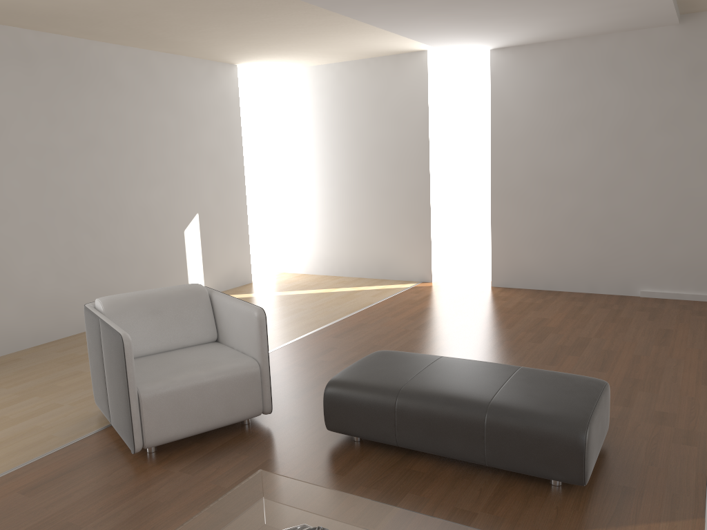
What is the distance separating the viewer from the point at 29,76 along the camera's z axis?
5.00 metres

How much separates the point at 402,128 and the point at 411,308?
226 cm

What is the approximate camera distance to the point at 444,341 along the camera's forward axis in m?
4.81

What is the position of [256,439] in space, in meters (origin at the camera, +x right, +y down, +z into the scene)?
(-0.51, 0.92, 3.22)

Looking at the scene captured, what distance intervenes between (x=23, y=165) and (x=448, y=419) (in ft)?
13.5

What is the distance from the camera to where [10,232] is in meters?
4.93

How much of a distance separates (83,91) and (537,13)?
12.9 feet

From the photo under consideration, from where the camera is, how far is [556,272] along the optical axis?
6382mm

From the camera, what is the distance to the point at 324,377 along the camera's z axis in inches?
162

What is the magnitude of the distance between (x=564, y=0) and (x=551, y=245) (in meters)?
2.63

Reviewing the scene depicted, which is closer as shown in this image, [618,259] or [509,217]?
[618,259]

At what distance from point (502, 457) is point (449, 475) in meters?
0.28

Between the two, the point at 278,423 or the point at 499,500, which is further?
the point at 278,423

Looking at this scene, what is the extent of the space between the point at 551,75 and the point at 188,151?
12.5ft

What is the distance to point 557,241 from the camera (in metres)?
6.32

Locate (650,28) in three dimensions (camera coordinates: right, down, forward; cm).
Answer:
(272, -216, 559)

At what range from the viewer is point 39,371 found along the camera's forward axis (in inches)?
177

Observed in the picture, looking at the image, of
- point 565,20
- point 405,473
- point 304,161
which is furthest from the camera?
point 304,161

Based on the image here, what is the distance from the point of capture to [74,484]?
284cm

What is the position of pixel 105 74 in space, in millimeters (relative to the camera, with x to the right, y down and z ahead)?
(-2274, -1754, 5625)

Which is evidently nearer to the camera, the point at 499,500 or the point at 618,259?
the point at 499,500

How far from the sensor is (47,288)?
17.2 feet

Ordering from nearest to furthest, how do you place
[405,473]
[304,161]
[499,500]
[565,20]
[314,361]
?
1. [499,500]
2. [405,473]
3. [314,361]
4. [565,20]
5. [304,161]
